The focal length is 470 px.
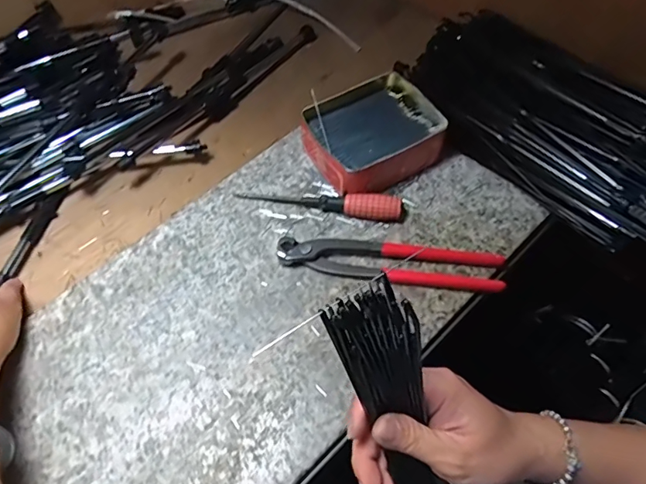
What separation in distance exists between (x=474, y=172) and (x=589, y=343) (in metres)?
0.751

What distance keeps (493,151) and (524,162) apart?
3.3 cm

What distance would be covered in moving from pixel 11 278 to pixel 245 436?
271 mm

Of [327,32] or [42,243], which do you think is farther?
[327,32]

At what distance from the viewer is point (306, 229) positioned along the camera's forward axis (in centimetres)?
45.3

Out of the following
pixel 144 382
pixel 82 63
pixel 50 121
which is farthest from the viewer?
pixel 82 63

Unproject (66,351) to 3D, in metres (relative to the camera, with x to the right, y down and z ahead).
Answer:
(-0.216, 0.092, 0.392)

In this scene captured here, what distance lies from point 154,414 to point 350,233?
0.229 meters

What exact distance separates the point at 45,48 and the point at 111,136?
6.26 inches

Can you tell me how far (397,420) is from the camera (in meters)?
0.269

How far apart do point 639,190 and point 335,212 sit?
27.4 cm

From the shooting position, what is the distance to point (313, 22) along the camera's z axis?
0.651 meters

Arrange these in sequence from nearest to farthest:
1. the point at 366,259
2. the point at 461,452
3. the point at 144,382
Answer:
the point at 461,452, the point at 144,382, the point at 366,259

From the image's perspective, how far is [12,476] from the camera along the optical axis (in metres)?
0.340

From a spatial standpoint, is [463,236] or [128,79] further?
[128,79]

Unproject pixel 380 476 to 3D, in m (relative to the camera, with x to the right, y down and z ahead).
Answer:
(0.035, 0.142, 0.288)

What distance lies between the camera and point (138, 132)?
0.531m

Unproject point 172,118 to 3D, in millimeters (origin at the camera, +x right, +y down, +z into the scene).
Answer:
(-176, -145, 549)

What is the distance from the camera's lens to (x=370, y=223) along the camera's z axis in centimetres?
45.6

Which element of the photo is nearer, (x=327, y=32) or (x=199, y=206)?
(x=199, y=206)

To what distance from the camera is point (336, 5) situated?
68.9 centimetres

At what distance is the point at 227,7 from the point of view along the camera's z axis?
0.672m

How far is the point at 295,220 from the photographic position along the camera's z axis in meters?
0.459
